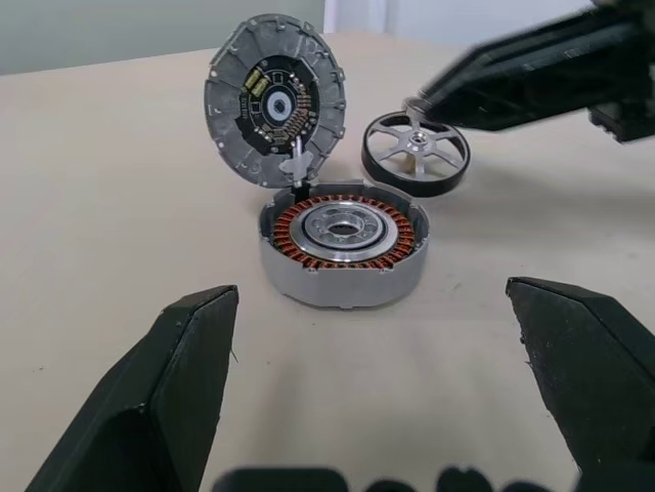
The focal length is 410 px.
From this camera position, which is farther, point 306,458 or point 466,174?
point 466,174

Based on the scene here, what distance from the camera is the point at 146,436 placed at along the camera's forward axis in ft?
0.20

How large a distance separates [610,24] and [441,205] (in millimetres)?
132

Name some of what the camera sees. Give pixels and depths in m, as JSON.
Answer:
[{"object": "spoked rotor", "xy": [416, 154], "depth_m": 0.259}, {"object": "raised lid", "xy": [274, 100], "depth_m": 0.191}, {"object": "motor housing", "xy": [345, 252], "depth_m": 0.176}]

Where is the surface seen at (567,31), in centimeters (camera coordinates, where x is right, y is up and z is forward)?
(8.5, 7.7, 14.0)

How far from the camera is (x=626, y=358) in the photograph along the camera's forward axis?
0.07m

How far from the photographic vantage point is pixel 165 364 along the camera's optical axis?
66 mm

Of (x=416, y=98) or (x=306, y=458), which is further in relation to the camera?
(x=416, y=98)

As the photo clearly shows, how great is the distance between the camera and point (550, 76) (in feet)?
0.44

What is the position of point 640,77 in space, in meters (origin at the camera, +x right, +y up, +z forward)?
(0.105, 0.057, 0.133)

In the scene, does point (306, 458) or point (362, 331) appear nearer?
point (306, 458)

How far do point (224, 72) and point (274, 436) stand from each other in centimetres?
14.5

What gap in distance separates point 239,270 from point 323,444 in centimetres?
9.9

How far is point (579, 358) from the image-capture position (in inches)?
3.04

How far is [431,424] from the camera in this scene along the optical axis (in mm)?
142

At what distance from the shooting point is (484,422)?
0.14 m

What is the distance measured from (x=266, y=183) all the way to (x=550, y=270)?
0.504 feet

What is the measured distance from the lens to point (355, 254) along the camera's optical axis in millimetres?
176
